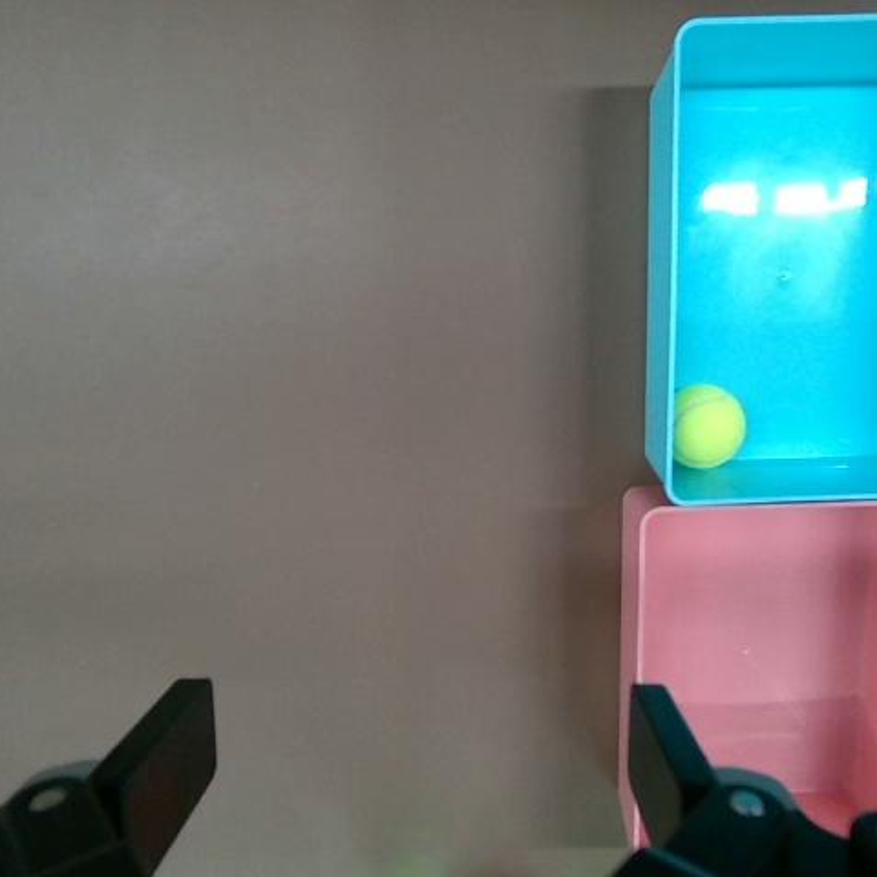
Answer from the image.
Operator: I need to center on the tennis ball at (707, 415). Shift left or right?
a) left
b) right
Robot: b) right
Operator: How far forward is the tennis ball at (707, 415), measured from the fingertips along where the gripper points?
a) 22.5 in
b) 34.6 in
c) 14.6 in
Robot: c) 14.6 in
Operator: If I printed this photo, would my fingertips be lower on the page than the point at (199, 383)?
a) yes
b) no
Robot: a) yes
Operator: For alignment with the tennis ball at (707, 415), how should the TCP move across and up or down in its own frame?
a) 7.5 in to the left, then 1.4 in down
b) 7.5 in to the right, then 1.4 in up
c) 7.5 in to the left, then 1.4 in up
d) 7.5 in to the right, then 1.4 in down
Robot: b) 7.5 in to the right, then 1.4 in up
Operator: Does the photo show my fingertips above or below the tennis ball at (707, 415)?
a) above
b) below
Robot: b) below
